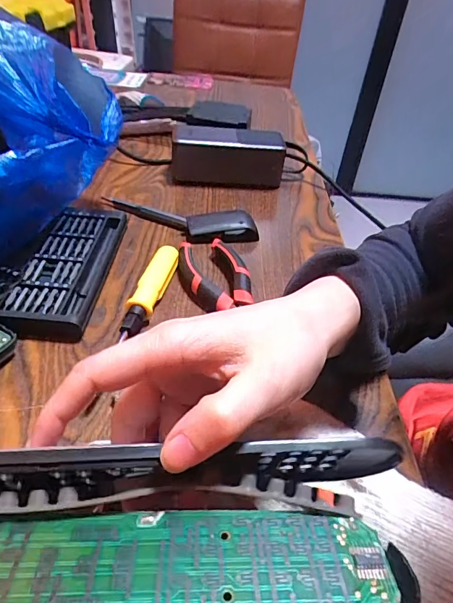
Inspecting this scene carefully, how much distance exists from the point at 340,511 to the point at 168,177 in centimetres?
41.6

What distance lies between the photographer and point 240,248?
0.411m

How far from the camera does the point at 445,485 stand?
1.138 ft

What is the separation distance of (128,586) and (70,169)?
327 millimetres

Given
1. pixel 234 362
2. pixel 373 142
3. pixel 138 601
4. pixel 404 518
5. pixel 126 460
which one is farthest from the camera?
pixel 373 142

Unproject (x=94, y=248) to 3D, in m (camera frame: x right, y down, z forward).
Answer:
(-0.114, -0.046, 0.368)

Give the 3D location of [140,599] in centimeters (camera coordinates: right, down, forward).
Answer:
(-2.6, 9.0, 13.0)

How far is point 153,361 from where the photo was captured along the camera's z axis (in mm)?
178

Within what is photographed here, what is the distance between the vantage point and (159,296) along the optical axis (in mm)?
335

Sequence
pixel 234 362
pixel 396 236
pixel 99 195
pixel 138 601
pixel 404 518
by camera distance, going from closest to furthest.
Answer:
pixel 138 601
pixel 234 362
pixel 404 518
pixel 396 236
pixel 99 195

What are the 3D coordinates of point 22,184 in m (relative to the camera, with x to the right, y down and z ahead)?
(-0.152, -0.088, 0.320)

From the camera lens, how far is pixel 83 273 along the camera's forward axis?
0.345 metres

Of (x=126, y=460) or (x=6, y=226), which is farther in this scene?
(x=6, y=226)

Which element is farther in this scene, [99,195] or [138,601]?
[99,195]

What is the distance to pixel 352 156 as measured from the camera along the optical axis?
176.7 centimetres

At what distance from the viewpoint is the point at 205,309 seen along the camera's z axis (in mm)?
338

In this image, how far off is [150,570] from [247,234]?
318 millimetres

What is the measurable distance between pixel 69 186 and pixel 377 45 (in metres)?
1.477

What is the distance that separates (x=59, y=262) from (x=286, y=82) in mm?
1026

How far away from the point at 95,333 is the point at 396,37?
1.656 metres

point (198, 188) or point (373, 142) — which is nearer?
point (198, 188)

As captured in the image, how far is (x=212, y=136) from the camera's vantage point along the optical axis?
1.548 feet

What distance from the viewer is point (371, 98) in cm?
162.5
